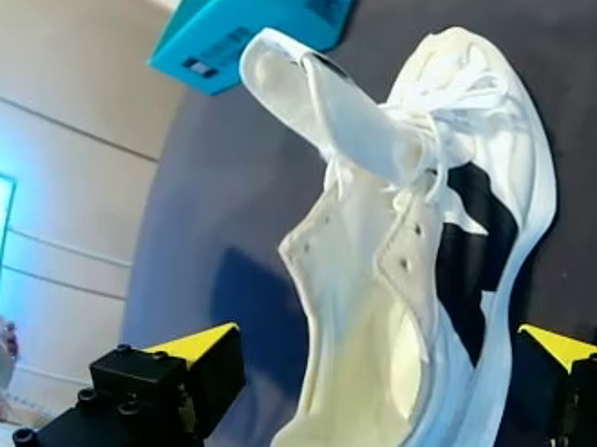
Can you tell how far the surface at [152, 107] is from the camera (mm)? The z-distance from the camera to the surface at [152, 107] is 1715 mm.
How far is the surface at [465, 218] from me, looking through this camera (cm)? From the viewpoint of this photo, the surface at [465, 218] is 16.4 cm away.
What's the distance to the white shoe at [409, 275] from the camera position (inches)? The white shoe at [409, 275] sits 5.5 in from the camera.
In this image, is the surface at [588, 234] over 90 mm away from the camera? Yes
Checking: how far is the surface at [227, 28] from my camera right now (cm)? The surface at [227, 28] is at a depth of 42.6 cm.
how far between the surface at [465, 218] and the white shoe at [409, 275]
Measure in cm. The straight-line distance between the surface at [465, 218] and the white shoe at [409, 275] is 4.7 cm.
